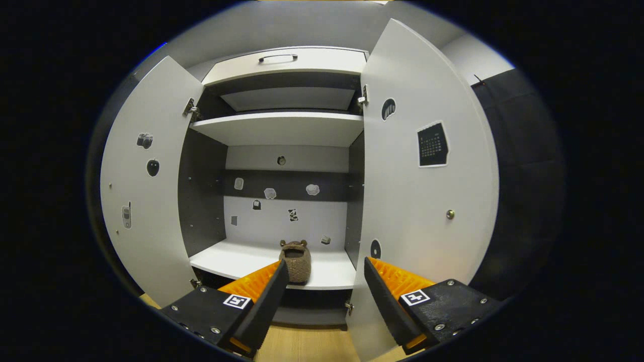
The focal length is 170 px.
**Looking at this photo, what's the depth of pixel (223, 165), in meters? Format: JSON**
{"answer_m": 0.572}

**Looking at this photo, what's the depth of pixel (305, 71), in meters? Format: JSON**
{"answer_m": 0.343}

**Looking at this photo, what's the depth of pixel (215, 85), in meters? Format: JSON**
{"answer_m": 0.335}

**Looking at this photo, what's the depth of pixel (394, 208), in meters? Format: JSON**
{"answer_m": 0.195}

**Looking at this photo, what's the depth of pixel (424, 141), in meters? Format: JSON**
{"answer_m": 0.132}

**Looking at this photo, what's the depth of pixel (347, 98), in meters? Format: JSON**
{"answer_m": 0.515}

